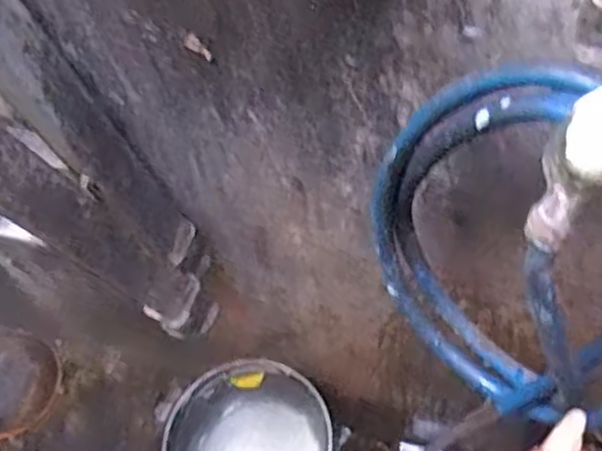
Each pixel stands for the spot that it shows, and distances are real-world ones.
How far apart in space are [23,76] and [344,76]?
0.743 ft

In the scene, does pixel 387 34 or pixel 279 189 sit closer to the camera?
pixel 387 34

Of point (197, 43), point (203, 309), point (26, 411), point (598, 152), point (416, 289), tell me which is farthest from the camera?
point (26, 411)

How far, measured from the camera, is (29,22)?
0.526 metres

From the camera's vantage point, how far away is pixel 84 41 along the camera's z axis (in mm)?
558

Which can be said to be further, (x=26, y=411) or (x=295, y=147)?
(x=26, y=411)

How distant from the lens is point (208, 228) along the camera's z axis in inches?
30.40

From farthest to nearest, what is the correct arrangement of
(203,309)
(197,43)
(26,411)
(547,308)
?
1. (26,411)
2. (203,309)
3. (197,43)
4. (547,308)

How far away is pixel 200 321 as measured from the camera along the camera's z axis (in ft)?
2.494

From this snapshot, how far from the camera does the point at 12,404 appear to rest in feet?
4.701

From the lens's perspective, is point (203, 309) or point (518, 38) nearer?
point (518, 38)

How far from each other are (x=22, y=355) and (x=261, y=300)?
0.694 metres

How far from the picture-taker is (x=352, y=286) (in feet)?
2.670

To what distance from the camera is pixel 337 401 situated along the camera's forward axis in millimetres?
1356

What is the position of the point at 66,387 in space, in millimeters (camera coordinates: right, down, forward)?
(-424, 296, 1428)

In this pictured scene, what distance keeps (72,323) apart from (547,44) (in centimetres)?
117.4

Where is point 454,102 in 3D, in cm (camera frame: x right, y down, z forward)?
(8.6, -6.9, 40.8)

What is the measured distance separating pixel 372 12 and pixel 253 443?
94.2 centimetres

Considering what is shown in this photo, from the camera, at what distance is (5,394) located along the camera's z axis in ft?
4.714

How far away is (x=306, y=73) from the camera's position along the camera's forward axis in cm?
51.0

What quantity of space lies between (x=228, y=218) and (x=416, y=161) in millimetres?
312

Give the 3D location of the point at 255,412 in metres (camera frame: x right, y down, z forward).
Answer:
(-0.070, 0.305, 1.245)
